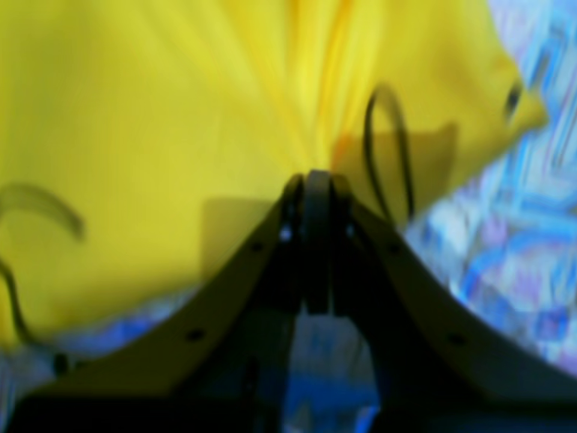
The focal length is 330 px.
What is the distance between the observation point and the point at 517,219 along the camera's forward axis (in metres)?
0.122

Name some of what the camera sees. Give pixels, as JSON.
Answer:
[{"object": "T-shirt", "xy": [118, 120]}]

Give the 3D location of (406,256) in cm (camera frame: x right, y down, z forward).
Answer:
(2.9, 1.0, 7.8)

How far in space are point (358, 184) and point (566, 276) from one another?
0.098m

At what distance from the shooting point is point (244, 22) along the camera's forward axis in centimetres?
12.1

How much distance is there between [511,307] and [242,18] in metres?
0.152

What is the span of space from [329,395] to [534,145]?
0.128 metres

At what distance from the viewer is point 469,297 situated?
0.124 metres

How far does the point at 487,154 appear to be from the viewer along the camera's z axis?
0.121 m

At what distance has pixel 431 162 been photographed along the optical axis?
12.1 cm

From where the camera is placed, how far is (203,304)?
68 millimetres

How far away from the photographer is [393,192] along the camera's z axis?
0.392 feet

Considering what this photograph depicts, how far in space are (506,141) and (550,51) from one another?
1.53 inches

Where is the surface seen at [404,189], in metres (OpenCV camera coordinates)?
(0.044, -0.010, 0.121)

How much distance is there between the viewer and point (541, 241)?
0.123 meters
